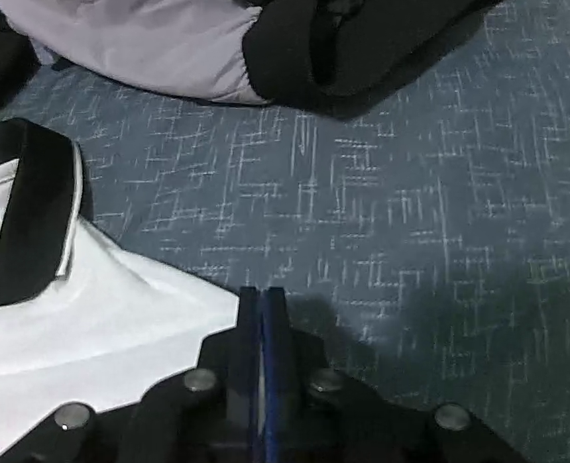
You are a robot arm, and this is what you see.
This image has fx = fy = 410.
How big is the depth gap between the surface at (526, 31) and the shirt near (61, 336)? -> The surface at (526, 31) sits 0.027 meters further back.
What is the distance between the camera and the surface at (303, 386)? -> It's 0.092 meters away.
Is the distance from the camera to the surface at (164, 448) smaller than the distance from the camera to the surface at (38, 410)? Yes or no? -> Yes
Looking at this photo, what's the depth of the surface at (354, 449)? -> Estimated at 0.072 meters.
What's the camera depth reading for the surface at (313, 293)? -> It's about 0.153 meters away.
